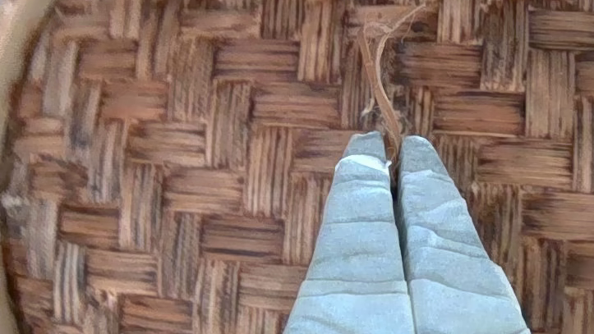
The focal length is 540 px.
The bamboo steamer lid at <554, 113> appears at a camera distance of 16 cm.
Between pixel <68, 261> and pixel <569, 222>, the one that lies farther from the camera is pixel <68, 261>.
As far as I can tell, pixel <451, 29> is 17 cm from the camera.
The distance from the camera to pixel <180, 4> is 20 cm.
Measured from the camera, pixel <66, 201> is 20 cm away.
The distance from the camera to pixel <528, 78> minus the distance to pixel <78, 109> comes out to -4 cm.
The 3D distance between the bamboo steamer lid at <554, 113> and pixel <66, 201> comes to 17 cm.
